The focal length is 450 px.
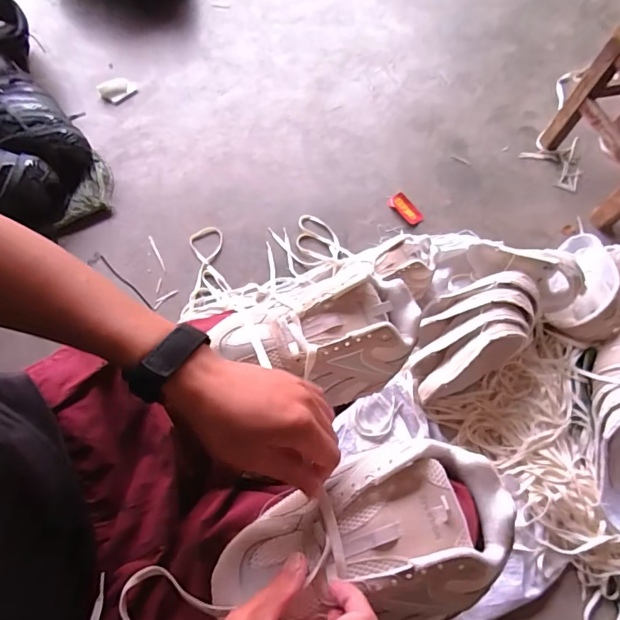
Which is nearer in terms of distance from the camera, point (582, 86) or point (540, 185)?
point (582, 86)

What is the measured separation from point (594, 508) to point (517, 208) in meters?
0.687

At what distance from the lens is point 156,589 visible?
357 millimetres

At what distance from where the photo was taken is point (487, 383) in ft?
3.036

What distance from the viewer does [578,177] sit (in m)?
1.171

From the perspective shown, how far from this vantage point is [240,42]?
1222 millimetres

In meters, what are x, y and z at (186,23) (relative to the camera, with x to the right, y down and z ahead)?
(-0.358, -0.833, 1.304)

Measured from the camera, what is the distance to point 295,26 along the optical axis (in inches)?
50.50

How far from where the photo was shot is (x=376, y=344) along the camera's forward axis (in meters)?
0.453

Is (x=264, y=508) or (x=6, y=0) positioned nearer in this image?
(x=264, y=508)

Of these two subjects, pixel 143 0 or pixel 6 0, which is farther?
pixel 143 0

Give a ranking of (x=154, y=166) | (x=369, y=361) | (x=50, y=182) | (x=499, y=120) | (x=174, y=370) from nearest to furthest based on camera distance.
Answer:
(x=174, y=370), (x=369, y=361), (x=50, y=182), (x=154, y=166), (x=499, y=120)

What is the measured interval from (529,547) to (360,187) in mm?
841

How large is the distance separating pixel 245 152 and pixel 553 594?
1142 mm

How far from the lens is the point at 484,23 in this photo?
131.3cm

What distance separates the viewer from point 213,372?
333 millimetres

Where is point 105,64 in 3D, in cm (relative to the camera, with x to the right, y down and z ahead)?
(-53.0, -63.4, 115.9)

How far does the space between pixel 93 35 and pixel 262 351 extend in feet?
3.980

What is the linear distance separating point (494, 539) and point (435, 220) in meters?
0.865

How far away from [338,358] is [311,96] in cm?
101.9

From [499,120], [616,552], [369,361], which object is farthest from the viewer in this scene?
[499,120]

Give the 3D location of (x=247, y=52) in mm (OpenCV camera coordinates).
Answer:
(-171, -702, 1222)

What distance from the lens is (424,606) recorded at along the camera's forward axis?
13.14 inches
